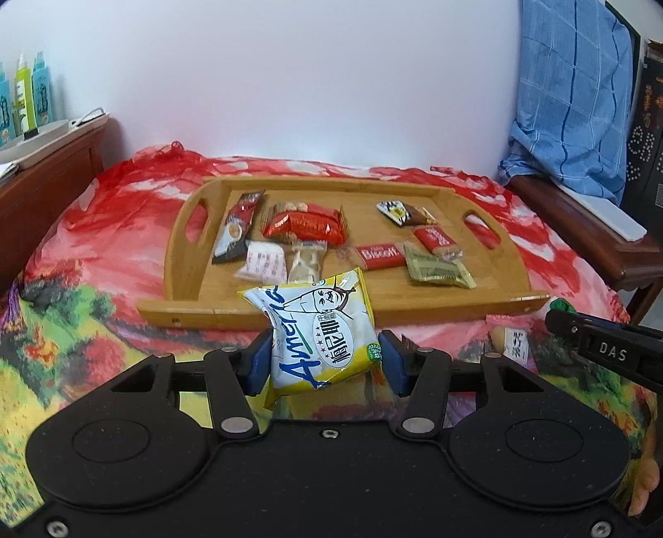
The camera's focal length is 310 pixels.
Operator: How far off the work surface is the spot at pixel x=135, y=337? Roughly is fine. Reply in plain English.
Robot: Its height is 0 inches.
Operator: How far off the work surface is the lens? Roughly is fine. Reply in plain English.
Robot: The camera is at 7 inches.
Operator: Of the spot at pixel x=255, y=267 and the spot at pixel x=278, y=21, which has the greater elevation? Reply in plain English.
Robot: The spot at pixel x=278, y=21 is higher.
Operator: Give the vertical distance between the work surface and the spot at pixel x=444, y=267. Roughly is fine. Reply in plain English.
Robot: Its height is 1 inch.
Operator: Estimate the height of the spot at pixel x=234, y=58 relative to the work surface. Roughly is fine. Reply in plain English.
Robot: Its height is 8 inches.
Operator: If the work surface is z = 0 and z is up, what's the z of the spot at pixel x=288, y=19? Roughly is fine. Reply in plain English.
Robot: Its height is 12 inches.
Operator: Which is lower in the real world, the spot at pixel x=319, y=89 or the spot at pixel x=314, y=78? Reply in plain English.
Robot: The spot at pixel x=319, y=89 is lower.
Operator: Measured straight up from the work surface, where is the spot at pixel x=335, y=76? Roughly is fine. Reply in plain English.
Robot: It's 7 inches up.
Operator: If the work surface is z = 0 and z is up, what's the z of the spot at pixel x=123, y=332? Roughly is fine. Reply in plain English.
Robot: Its height is 0 inches.
